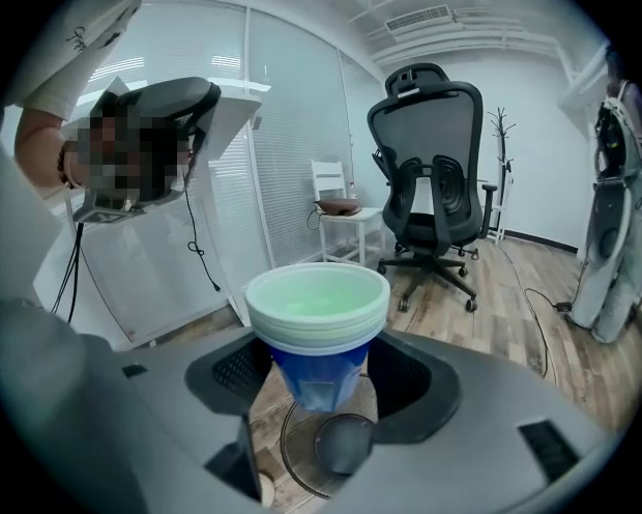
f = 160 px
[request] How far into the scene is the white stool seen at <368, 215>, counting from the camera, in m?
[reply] 1.005 meters
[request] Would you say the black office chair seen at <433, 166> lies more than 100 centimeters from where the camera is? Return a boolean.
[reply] false
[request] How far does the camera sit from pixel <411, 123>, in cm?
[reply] 47.8 centimeters
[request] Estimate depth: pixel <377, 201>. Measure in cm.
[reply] 195.2 centimeters
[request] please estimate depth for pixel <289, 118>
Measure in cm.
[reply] 91.1 centimeters
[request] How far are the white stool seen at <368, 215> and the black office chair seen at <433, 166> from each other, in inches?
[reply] 21.6 inches
